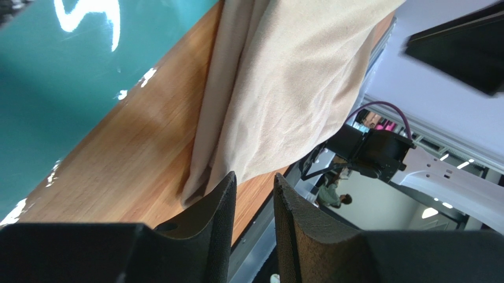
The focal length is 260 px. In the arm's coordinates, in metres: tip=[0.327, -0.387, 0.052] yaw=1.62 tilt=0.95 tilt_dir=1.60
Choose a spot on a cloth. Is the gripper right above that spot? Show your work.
Cloth: pixel (284, 88)
Spot straight below the gripper: (225, 158)
Error right in the image ≈ 0.060 m
Error up in the image ≈ 0.017 m
Image right, in the arm's axes = (cos(yaw), sin(yaw)) = (cos(1.62), sin(1.62)) = (-0.049, 0.999)
Image up, in the arm's axes = (-sin(yaw), cos(yaw)) = (-0.999, -0.049)
Move = error right * image right + error up * image up = 0.060 * (-0.049, 0.999) + 0.017 * (-0.999, -0.049) = (-0.020, 0.059) m
New position = tip + move = (0.327, -0.387) + (-0.020, 0.059) = (0.307, -0.328) m
Length of the move = sqrt((-0.020)^2 + 0.059^2) = 0.062 m
Lined up (within 0.02 m)? 0.062 >= 0.02, so no
